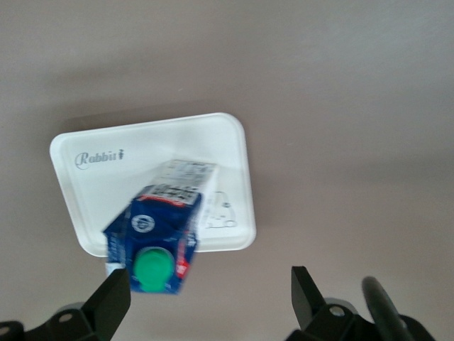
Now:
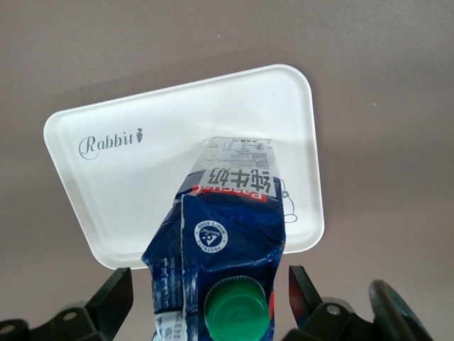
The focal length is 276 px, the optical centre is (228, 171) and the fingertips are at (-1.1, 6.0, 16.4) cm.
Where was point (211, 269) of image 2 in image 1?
[140, 241]
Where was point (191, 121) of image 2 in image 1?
[159, 147]
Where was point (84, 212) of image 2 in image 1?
[75, 209]
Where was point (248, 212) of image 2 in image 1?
[168, 212]
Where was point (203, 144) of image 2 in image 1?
[165, 164]
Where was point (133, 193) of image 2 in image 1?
[113, 197]
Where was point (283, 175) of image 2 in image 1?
[225, 191]
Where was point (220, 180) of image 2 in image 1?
[161, 192]
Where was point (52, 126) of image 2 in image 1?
[57, 143]
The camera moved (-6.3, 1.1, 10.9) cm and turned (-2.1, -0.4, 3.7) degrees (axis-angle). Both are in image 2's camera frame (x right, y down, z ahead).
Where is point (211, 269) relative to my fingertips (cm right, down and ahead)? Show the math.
In image 1: (140, 241)
Lens distortion: small
With the camera's turn undone = (140, 241) rotated by (2.1, 0.4, -3.7) degrees = (147, 236)
Parallax in x = 147 - 211 = -64 px
Pixels from centre = 147 - 228 = -81 px
Depth = (focal length × move right - pixels from centre × move ahead) / parallax = (276 × (-6.3) - (-81) × 10.9) / (-64) = (-1738.8 - (-882.9)) / (-64) = -855.9 / (-64) = 13.4 cm
Right of the camera = (x - centre x) × depth / focal length = (211 - 228) × 13.4 / 276 = -0.8 cm
Down from the camera = (y - centre y) × depth / focal length = (269 - 171) × 13.4 / 276 = 4.8 cm
Offset = (right, down, depth) - fingertips = (-0.8, 4.8, 13.4) - (-1.1, 6.0, 16.4) = (0.3, -1.2, -3.0) cm
Would the fingertips close on that exact spot? maybe
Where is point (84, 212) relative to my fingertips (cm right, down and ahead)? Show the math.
In image 1: (75, 209)
Lens distortion: small
With the camera's turn undone = (75, 209) rotated by (2.1, 0.4, -3.7) degrees = (81, 208)
Parallax in y = 208 - 212 = -4 px, too small to triangulate
Depth by eye ≈ 34.9 cm
Right of the camera ≈ -18.5 cm
Down from the camera ≈ 5.2 cm
Offset = (right, down, depth) - fingertips = (-18.5, 5.2, 34.9) - (-1.1, 6.0, 16.4) = (-17.4, -0.8, 18.5) cm
Would the fingertips close on that exact spot? no
